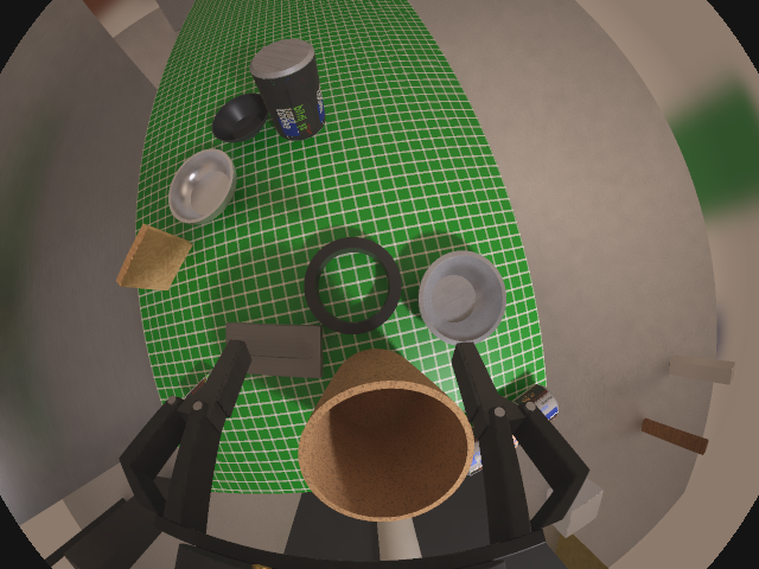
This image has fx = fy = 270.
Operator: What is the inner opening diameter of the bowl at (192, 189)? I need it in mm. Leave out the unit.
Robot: 89
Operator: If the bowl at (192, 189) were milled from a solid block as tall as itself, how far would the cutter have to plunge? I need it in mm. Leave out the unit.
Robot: 28
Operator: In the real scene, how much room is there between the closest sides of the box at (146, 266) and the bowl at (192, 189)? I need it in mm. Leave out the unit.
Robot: 18
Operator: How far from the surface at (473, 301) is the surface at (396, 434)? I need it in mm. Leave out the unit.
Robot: 170
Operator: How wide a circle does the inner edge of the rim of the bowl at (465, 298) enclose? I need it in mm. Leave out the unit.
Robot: 87
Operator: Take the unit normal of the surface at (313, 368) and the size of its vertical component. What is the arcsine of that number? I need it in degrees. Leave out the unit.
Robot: 89
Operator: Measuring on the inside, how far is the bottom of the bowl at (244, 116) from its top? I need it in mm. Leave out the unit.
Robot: 28
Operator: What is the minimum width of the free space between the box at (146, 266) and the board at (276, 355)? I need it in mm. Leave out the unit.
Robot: 105
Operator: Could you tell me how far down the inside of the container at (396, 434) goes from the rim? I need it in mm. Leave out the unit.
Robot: 141
